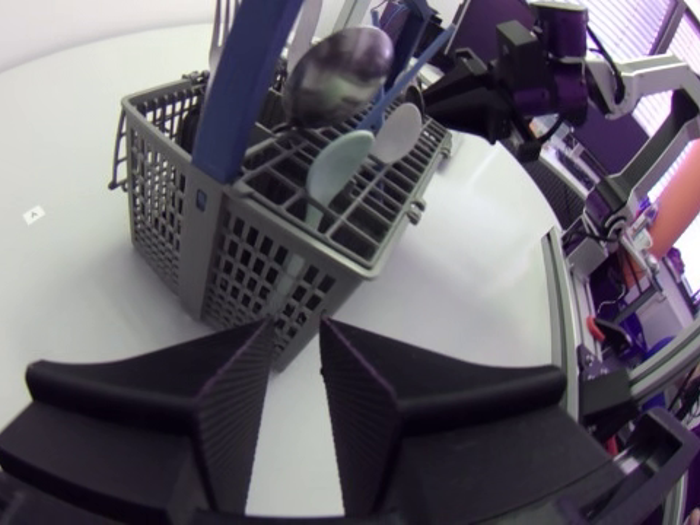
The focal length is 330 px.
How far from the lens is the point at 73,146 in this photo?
225 millimetres

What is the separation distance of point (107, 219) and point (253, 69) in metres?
0.197

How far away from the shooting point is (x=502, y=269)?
409 millimetres

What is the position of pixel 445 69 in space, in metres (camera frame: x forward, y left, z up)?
(1.348, -0.495, 0.903)

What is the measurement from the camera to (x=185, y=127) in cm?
16.1

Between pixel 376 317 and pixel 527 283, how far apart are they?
27.6cm

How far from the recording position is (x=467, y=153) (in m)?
0.636

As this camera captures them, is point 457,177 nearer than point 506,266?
No

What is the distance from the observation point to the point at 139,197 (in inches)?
6.36

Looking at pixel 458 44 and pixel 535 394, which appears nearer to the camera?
pixel 535 394

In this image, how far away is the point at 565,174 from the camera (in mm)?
1219

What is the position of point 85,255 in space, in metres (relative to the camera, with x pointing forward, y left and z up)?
(0.179, 0.186, 0.001)

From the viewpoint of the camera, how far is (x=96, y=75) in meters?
0.307

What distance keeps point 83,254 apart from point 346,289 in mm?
193

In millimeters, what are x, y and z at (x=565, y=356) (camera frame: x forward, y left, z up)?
(330, -266, -117)

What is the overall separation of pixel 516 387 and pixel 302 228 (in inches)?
3.62

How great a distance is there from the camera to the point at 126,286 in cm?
18.5

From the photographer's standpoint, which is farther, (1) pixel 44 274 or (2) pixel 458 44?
(2) pixel 458 44

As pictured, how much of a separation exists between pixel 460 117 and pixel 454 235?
15.8 cm

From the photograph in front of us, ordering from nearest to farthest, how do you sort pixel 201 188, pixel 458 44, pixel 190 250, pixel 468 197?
pixel 201 188 → pixel 190 250 → pixel 468 197 → pixel 458 44

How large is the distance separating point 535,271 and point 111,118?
60.6 cm

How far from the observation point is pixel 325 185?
13.2 centimetres

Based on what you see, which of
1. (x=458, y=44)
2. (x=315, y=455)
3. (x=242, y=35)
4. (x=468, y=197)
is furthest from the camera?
(x=458, y=44)
